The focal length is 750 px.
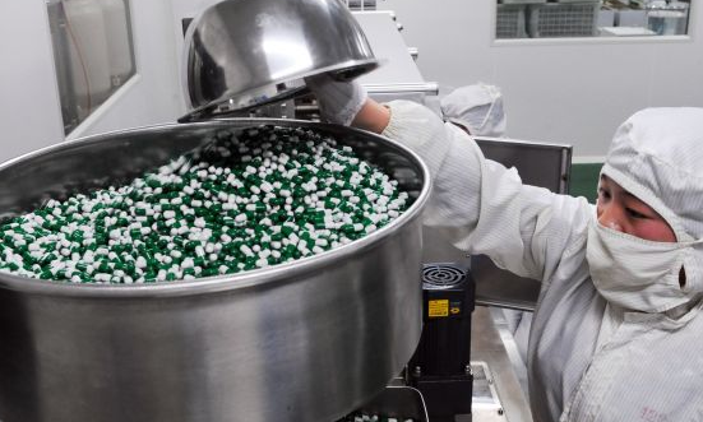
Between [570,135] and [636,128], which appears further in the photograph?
[570,135]

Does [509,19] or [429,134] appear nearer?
[429,134]

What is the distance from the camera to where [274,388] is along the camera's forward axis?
0.60 metres

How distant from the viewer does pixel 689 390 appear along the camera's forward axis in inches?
45.8

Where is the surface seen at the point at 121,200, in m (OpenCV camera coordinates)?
(-0.26, -0.01, 0.84)

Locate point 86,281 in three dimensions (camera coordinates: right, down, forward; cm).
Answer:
(-23, 6, 67)

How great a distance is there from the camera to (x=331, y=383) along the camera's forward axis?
0.63m

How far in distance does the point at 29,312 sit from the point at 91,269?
0.38 feet

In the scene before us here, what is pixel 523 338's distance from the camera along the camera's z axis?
1.82 meters

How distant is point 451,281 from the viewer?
3.64 feet

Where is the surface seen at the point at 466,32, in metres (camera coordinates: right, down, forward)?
(0.66, -1.03, 4.34)

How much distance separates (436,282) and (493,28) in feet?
11.5

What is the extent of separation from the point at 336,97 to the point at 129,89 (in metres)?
2.33

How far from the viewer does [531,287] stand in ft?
5.10

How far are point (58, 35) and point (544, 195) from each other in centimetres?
162

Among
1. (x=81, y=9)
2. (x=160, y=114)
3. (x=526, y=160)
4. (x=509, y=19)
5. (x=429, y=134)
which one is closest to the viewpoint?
(x=429, y=134)

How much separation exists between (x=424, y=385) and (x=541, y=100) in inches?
143

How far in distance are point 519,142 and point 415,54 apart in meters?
0.86

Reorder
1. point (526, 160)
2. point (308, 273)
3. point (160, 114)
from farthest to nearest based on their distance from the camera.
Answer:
1. point (160, 114)
2. point (526, 160)
3. point (308, 273)

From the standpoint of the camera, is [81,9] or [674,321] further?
[81,9]

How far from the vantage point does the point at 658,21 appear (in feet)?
14.7

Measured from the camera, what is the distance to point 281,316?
577mm

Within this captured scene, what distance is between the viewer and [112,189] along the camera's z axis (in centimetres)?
93
